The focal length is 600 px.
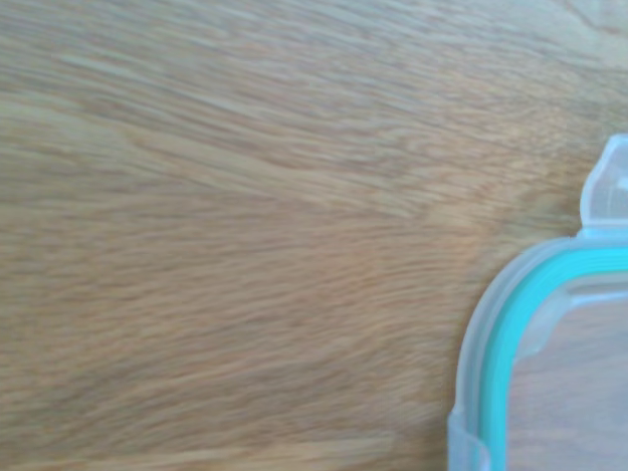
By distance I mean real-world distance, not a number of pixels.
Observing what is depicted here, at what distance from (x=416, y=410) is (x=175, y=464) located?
57 millimetres

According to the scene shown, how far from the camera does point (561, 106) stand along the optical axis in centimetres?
15.8

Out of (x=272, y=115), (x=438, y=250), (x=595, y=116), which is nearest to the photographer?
(x=272, y=115)

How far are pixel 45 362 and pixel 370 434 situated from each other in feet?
0.229

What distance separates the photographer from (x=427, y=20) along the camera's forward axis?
0.446 feet

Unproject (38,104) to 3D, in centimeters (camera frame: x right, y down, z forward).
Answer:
(-4.5, -2.1, 9.9)

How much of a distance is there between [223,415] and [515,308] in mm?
75

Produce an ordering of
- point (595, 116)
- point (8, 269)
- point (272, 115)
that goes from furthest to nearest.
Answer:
point (595, 116) → point (272, 115) → point (8, 269)

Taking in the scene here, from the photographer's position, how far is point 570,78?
6.26 inches

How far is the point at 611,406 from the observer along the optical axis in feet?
0.572

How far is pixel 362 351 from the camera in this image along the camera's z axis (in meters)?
0.132

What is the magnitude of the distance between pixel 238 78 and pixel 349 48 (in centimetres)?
2.6

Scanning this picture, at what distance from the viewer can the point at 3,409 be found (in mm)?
99

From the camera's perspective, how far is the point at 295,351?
0.408 ft

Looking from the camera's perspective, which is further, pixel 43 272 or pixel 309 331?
pixel 309 331

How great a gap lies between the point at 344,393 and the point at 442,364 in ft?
0.090

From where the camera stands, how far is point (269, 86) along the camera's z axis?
0.118 m

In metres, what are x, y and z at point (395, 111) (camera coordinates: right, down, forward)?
(0.018, -0.027, 0.133)

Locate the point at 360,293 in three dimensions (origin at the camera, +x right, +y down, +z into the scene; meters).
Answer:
(0.010, 0.013, 0.131)

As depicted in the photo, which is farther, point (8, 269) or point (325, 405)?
point (325, 405)

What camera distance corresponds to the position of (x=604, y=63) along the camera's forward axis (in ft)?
0.541

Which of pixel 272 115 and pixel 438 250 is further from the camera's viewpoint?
pixel 438 250

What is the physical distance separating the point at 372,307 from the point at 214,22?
67 mm
